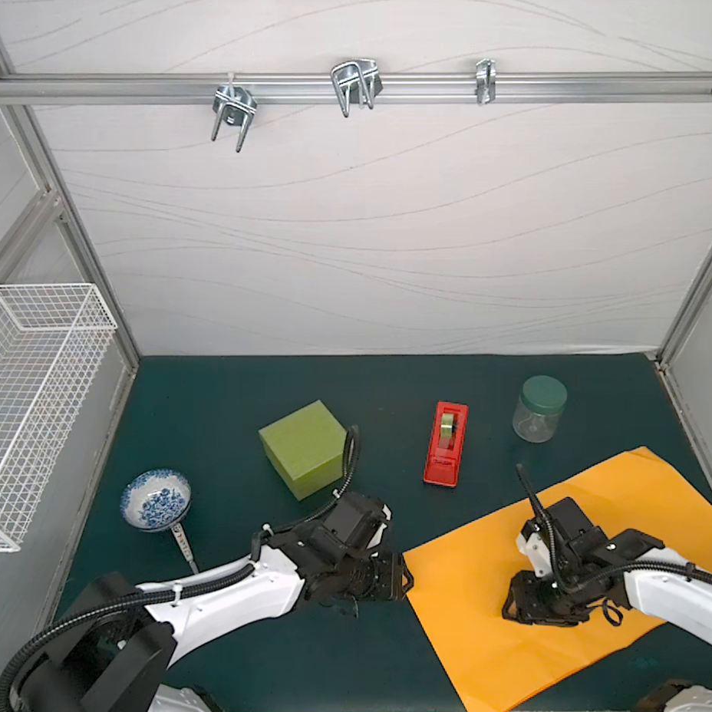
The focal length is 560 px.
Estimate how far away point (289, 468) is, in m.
0.972
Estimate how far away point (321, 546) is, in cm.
67.6
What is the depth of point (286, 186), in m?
0.969
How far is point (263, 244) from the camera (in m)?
1.052
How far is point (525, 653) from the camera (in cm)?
84.7
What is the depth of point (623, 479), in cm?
104.4
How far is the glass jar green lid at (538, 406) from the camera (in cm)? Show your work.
Actual size ≈ 14.3 cm
Edges: (527, 439), (549, 373)
Apparent size = sqrt((549 - 527)^2 + (439 - 373)^2) = 70 px
Depth = focal length * actual size / apparent size = 560 * 14.3 / 70 = 114.4 cm
